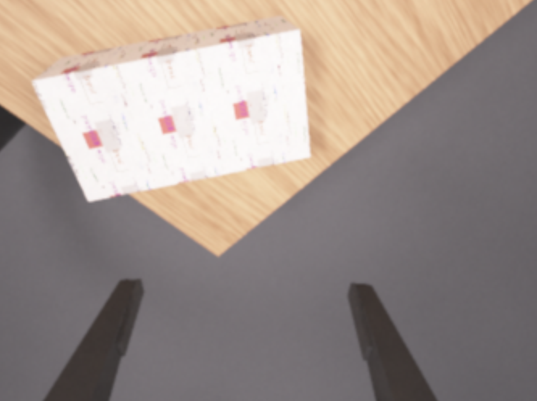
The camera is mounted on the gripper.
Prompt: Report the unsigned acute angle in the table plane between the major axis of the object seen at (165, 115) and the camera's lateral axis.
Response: 8°.

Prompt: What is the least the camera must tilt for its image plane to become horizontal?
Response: 35°.

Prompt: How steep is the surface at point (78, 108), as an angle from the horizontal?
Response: 0°.

